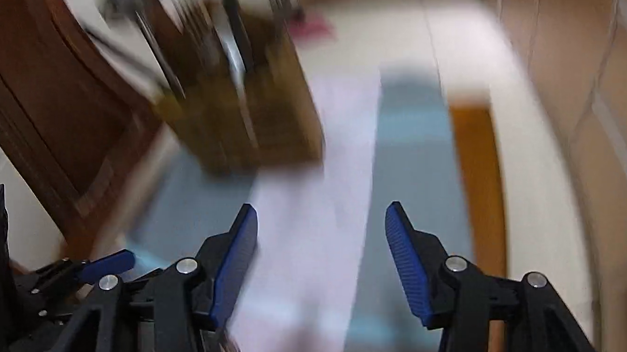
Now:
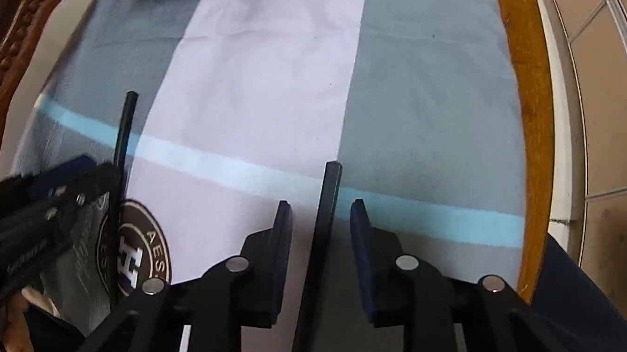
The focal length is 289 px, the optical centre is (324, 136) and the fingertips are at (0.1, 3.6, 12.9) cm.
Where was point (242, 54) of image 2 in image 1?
[287, 233]
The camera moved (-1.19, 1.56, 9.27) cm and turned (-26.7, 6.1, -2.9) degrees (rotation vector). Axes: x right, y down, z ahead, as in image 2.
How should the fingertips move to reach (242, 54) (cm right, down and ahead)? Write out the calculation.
Match in image 1: (287, 233)
Lens distortion: too large to triangulate
Depth ≈ 16.4 cm
Right of the camera ≈ -5.0 cm
Down from the camera ≈ -4.9 cm
From the fingertips = (right, down, depth) - fingertips = (-5.0, -4.9, 16.4) - (0.1, 3.6, 12.9) = (-5.1, -8.5, 3.5) cm
Between the fingers? no
